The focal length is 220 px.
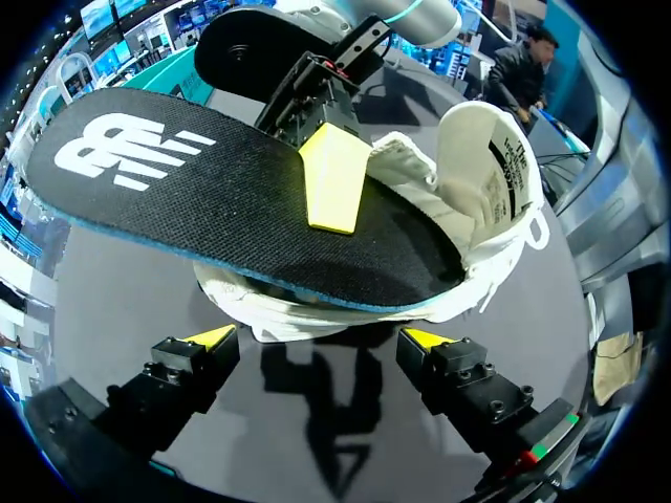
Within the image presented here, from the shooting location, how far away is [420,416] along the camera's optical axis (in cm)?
14.1

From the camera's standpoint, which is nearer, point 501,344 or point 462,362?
point 462,362

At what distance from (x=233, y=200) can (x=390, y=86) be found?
47.5 cm

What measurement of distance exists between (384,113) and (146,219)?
0.369 metres

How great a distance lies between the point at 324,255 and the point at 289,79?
10.8 cm

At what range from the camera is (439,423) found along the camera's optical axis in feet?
0.445

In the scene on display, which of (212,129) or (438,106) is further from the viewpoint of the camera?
(438,106)

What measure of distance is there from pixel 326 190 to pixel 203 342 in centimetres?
8.2

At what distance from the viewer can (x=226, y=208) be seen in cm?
6.1

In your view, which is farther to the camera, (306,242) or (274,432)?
(274,432)

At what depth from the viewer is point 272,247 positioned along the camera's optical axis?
0.067m

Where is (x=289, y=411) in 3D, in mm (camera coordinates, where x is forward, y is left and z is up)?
(147, 32, -133)

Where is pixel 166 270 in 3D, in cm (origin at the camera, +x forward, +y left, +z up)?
(19.9, 18.1, -2.2)

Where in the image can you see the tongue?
(492, 156)

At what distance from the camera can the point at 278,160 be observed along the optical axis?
77 millimetres

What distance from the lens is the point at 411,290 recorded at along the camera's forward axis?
102 millimetres

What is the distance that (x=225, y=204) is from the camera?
61mm

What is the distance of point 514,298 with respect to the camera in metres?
0.180
